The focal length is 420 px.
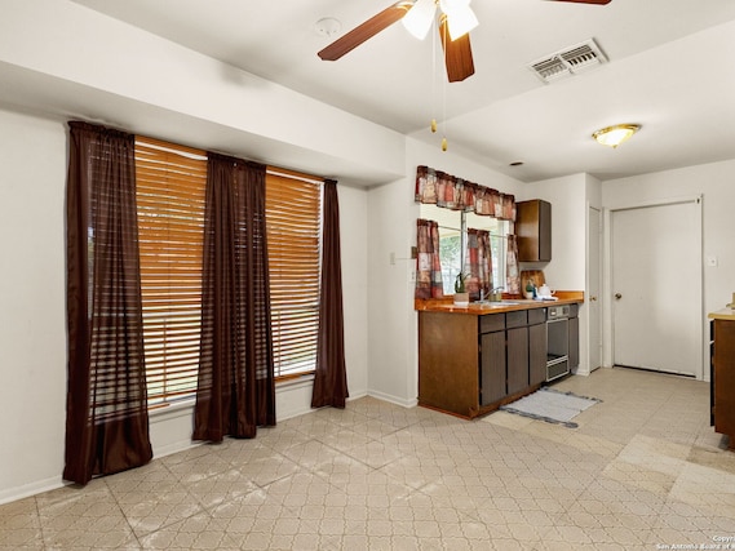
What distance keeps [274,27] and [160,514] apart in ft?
8.29

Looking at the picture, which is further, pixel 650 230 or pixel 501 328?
pixel 650 230

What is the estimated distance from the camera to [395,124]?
355cm

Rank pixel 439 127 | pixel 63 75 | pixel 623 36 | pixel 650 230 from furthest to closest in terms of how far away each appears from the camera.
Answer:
pixel 650 230
pixel 439 127
pixel 623 36
pixel 63 75

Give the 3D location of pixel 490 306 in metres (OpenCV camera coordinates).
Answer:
(1.09, 0.28, 3.81)

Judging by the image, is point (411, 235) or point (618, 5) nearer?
point (618, 5)

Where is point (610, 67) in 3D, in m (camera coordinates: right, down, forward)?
(1.48, -1.27, 2.64)

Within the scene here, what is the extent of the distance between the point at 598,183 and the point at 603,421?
3195 millimetres

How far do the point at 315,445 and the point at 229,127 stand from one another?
2161mm

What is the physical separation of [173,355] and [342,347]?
1.45 meters

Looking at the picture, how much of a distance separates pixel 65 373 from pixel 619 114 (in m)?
4.18

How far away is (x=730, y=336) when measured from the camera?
9.26 ft

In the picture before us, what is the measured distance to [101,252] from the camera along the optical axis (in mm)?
2390

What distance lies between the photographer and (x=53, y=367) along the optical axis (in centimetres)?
230

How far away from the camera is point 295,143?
2887 millimetres

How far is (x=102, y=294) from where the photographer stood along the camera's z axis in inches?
93.7

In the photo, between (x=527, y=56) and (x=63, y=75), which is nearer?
(x=63, y=75)

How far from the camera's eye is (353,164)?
3357 mm

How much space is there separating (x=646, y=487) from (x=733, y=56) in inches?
97.6

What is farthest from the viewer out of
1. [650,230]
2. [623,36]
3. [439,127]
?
[650,230]

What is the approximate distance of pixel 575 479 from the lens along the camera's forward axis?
96.5 inches

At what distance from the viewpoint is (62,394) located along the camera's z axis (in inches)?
91.7

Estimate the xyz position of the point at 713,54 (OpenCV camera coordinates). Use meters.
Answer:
(1.97, -1.26, 2.47)
